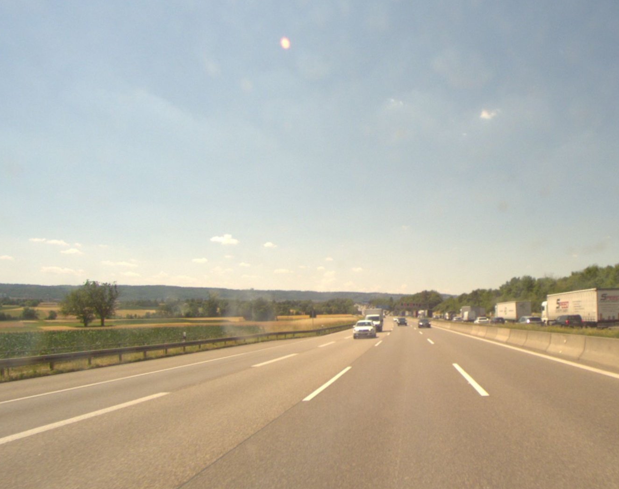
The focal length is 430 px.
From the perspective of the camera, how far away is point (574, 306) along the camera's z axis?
40.0m

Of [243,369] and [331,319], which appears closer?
[243,369]

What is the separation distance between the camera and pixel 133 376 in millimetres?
16620

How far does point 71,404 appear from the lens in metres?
10.9

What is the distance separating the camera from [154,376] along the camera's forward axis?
16111 millimetres

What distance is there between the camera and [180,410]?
899cm

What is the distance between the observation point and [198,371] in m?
16.9

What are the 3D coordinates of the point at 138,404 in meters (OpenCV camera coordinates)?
(-3.64, 3.60, 10.06)

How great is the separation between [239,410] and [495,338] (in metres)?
21.6

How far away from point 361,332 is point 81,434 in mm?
30092

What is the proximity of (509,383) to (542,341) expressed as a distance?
8.93 metres

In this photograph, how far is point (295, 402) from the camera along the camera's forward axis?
8883 mm

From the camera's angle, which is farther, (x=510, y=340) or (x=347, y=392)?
(x=510, y=340)

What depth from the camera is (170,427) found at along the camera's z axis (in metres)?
7.56

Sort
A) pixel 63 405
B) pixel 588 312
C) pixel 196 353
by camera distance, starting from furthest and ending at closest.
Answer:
pixel 588 312, pixel 196 353, pixel 63 405

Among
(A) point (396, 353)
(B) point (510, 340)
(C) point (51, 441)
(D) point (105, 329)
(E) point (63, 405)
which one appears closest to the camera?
(C) point (51, 441)

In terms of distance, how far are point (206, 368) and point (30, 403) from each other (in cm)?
688

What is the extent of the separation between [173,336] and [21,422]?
32.9 meters

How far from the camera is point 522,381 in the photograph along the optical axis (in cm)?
930

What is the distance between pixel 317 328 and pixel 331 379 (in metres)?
47.0

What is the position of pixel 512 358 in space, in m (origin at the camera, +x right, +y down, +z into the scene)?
(7.62, 4.16, 14.30)

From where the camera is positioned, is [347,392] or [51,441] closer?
[51,441]

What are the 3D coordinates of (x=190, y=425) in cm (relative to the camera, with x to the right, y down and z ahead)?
(-197, 314, 756)
